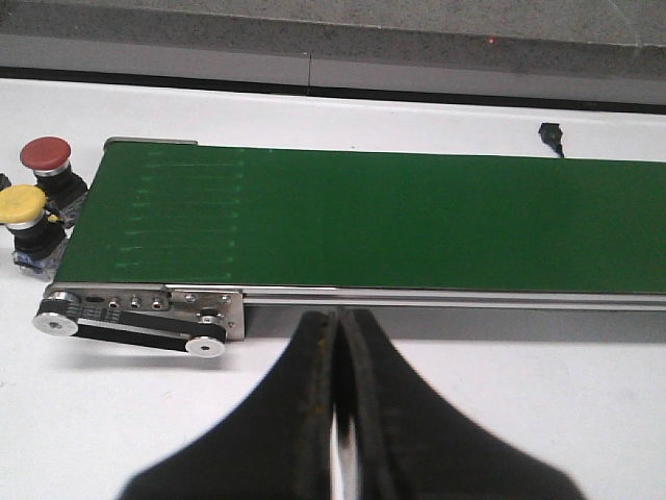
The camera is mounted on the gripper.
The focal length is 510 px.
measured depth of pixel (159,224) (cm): 39
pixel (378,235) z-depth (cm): 40
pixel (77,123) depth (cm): 56
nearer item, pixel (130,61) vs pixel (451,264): pixel (451,264)
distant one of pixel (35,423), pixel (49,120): pixel (49,120)
